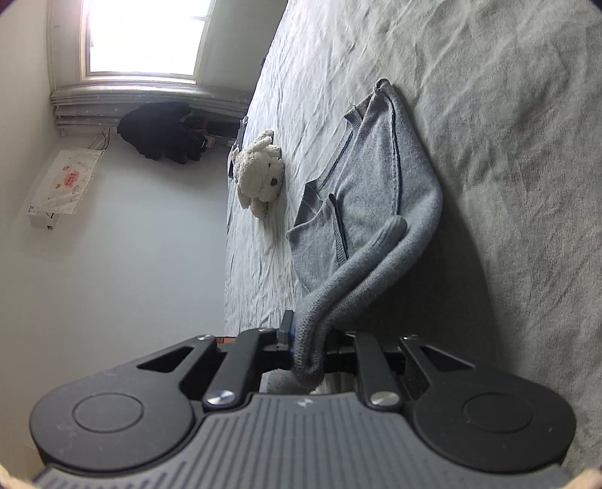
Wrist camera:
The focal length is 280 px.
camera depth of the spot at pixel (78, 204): 181cm
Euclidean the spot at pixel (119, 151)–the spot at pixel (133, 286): 145cm
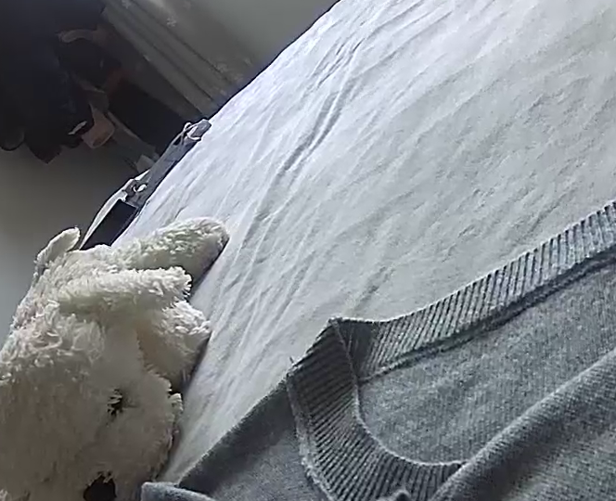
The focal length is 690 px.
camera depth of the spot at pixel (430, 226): 29cm
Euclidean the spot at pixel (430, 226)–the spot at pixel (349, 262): 5cm
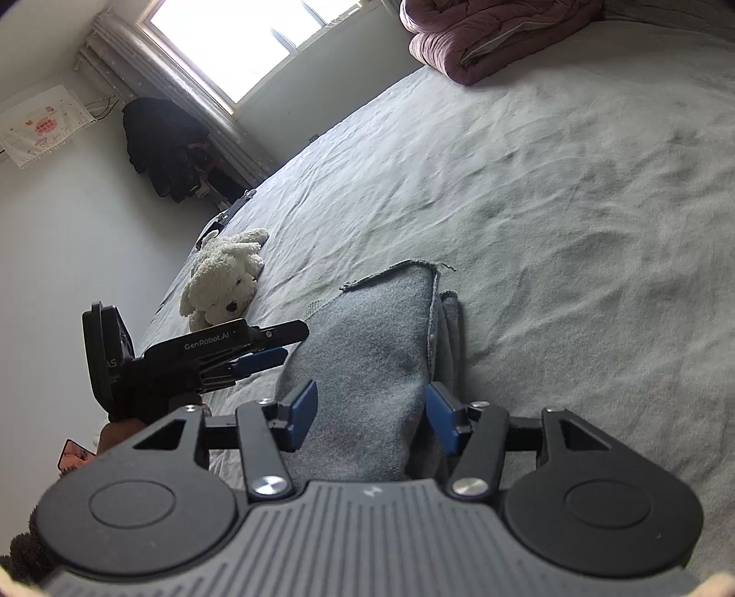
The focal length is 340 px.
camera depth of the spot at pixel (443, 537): 4cm
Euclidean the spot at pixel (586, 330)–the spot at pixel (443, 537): 18cm
